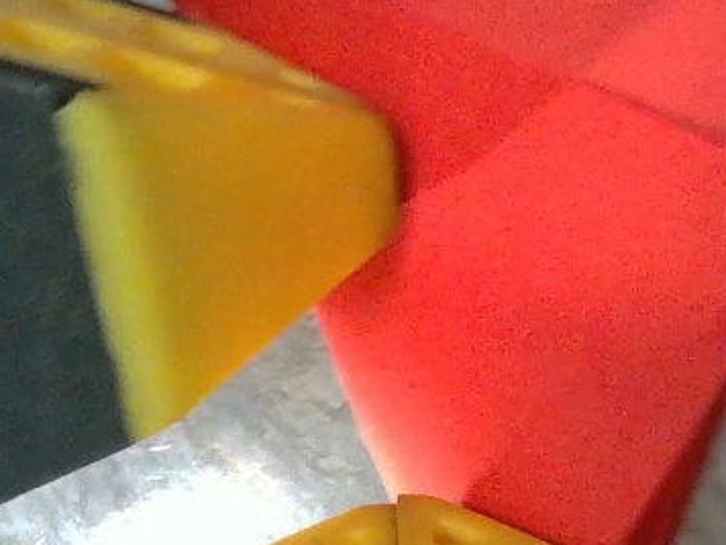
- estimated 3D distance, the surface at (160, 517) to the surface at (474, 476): 101 mm
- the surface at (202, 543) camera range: 165 mm
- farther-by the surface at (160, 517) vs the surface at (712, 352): 103 mm
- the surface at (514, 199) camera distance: 85 mm
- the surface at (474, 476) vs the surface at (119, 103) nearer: the surface at (119, 103)
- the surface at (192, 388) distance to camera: 82 mm
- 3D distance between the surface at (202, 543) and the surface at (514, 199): 113 mm
